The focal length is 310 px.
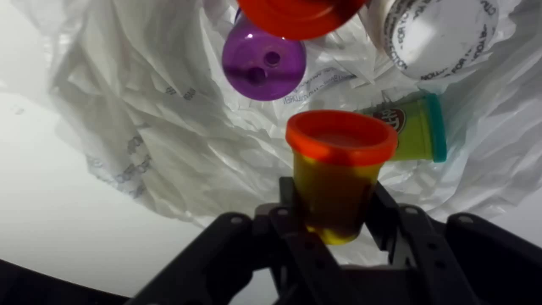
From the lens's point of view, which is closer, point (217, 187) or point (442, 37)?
point (442, 37)

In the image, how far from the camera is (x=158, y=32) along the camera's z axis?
0.20 metres

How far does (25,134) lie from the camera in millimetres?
292

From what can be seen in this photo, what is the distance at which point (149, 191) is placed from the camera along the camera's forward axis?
17.5 centimetres

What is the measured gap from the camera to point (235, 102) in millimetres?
241

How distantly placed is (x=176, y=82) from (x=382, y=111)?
154 mm

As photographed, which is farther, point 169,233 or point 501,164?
point 169,233

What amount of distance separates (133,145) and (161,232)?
271 mm

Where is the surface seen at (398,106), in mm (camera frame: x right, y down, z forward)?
(96, -36, 234)

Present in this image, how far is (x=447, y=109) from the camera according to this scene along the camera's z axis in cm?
24.3

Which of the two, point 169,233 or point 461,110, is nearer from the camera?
point 461,110

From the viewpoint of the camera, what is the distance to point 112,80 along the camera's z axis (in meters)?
0.15

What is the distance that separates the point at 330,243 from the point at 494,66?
176 millimetres

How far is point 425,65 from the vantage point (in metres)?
0.13

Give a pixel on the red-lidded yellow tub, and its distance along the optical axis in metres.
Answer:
[338,179], 0.131 metres

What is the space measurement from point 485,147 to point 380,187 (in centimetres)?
14.9

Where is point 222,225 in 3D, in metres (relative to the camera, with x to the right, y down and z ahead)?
(-0.018, 0.026, 0.115)

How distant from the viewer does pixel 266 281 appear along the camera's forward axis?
1.668 feet
